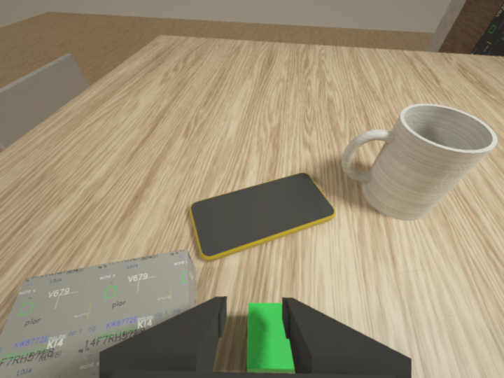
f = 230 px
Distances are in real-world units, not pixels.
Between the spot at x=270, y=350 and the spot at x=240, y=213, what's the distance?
123 millimeters
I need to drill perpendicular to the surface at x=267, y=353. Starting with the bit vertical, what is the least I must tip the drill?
0 deg
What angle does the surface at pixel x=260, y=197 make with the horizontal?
0 deg
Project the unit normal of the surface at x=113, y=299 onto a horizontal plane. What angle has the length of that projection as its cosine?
90 deg
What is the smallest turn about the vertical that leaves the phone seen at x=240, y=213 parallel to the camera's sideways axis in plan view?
21 deg
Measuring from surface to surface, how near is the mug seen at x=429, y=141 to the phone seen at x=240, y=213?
31 millimeters
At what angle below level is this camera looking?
49 deg
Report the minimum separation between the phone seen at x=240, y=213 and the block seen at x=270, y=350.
52 millimeters
